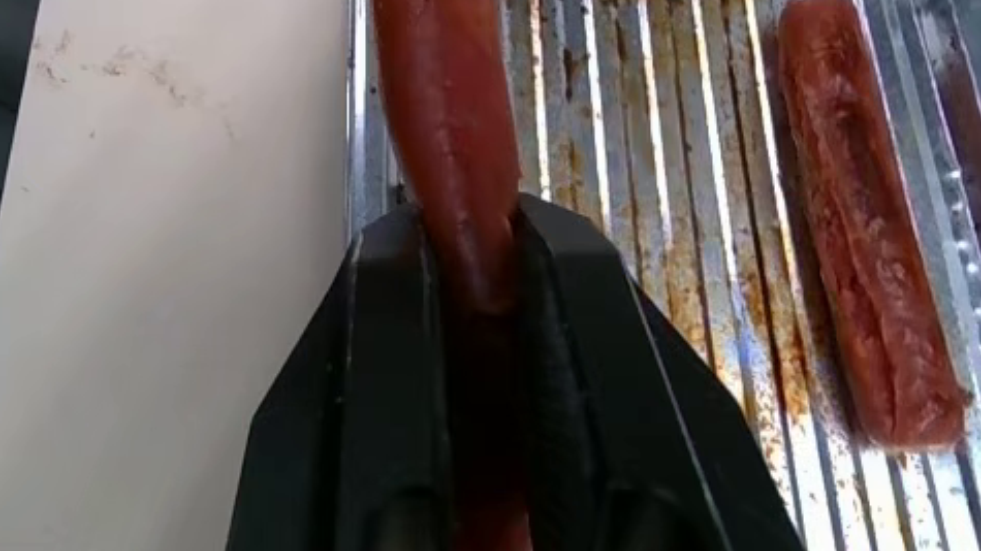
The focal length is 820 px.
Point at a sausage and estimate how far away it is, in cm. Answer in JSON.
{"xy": [909, 397], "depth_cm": 15.0}
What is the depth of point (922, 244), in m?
0.169
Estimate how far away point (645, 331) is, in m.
0.067
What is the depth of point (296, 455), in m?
0.061
